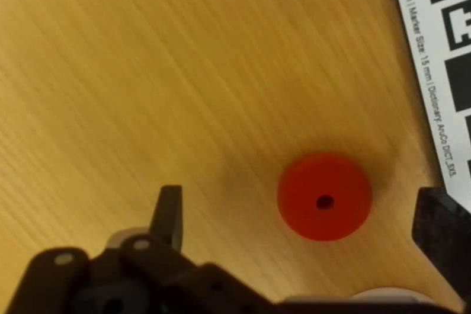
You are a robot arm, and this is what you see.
1. Teleop here, how wide is the orange disc at pixel [324, 181] so I can set the jaws?
Something like 3.7 cm.
2. depth from camera for the orange disc at pixel [324, 181]
I'd estimate 16.9 cm.
